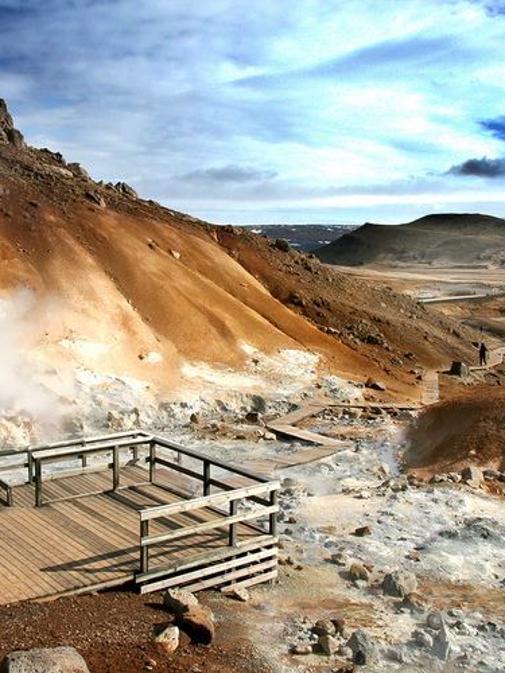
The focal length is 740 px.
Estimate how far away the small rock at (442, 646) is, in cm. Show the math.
Endpoints: (443, 627), (443, 661)
Physical span ≈ 38.3 cm
Span in pixels = 661 − 627 = 34 px
Depth = focal length × physical span / span in pixels = 740 × 38.3 / 34 = 833.6 cm
